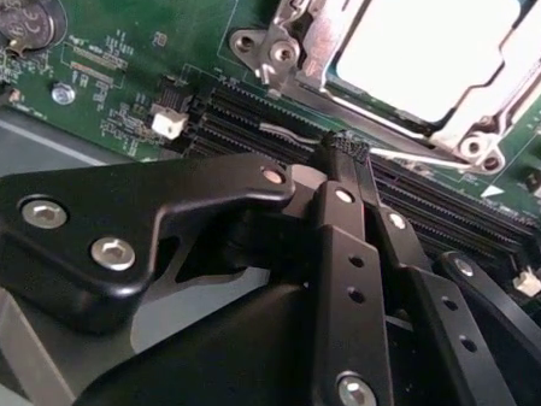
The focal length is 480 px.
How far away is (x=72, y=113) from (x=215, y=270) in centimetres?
10.4

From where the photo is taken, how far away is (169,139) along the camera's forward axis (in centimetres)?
17.1

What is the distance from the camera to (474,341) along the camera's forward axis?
0.083 meters

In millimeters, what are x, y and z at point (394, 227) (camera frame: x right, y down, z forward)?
(31, 6, 117)

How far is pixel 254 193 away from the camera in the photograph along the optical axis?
0.103 m

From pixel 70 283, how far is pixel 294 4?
0.102m

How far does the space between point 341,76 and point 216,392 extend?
106mm

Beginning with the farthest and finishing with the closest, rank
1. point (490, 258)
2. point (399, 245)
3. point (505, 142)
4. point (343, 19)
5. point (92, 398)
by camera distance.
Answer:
point (490, 258)
point (505, 142)
point (343, 19)
point (399, 245)
point (92, 398)

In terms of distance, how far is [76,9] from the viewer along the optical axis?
154 millimetres

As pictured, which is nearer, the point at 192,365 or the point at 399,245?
the point at 192,365

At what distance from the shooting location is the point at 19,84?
6.90 inches

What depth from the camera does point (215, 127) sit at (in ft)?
0.549

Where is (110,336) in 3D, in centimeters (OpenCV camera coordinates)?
(-2.4, 2.0, 7.3)

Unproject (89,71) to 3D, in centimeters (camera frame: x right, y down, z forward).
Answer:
(-6.2, -4.5, 16.7)

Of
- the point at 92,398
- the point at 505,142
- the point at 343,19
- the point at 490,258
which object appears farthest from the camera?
the point at 490,258

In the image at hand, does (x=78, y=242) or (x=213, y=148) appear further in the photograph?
(x=213, y=148)

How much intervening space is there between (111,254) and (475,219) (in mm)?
145

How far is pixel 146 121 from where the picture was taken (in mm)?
175

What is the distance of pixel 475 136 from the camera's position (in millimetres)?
151

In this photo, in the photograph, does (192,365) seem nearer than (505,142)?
Yes

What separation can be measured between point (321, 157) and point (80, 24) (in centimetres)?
9.0

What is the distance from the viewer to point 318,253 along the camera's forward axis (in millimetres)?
92

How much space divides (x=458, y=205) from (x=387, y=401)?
12.6 centimetres
